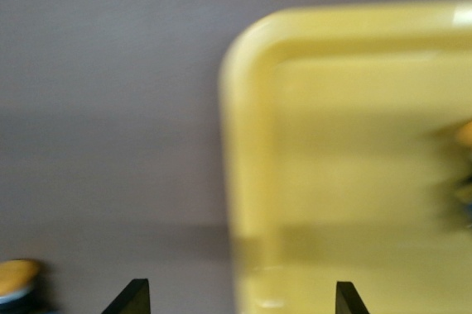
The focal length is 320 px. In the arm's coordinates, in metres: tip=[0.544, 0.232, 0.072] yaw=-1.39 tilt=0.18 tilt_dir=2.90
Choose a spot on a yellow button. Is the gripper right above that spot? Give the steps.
Yellow button: pixel (17, 273)
Going straight down, the gripper lands at: (257, 234)
Gap right in the image ≈ -0.193 m
Gap up in the image ≈ -0.041 m
Image right, in the arm's axes = (cos(yaw), sin(yaw)) = (cos(-1.39), sin(-1.39)) = (0.180, -0.984)
Image up, in the arm's axes = (-sin(yaw), cos(yaw)) = (0.984, 0.180)
Move = gap right · image right + gap up · image up = -0.193 · (0.180, -0.984) + (-0.041) · (0.984, 0.180) = (-0.075, 0.183) m
Goal = tip + move = (0.544, 0.232) + (-0.075, 0.183) = (0.469, 0.415) m
Distance to move = √((-0.075)² + 0.183²) = 0.198 m
Lined up (within 0.02 m)? 0.198 ≥ 0.02, so no
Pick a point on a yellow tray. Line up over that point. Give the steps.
Yellow tray: pixel (346, 99)
Going straight down, the gripper lands at: (257, 234)
Gap right in the image ≈ 0.058 m
Gap up in the image ≈ 0.091 m
Image right, in the arm's axes = (cos(yaw), sin(yaw)) = (cos(-1.39), sin(-1.39)) = (0.180, -0.984)
Image up, in the arm's axes = (-sin(yaw), cos(yaw)) = (0.984, 0.180)
Move = gap right · image right + gap up · image up = 0.058 · (0.180, -0.984) + 0.091 · (0.984, 0.180) = (0.100, -0.041) m
Goal = tip + move = (0.544, 0.232) + (0.100, -0.041) = (0.644, 0.191) m
Distance to move = √(0.100² + (-0.041)²) = 0.108 m
Lined up before moving (within 0.02 m)? 0.108 ≥ 0.02, so no
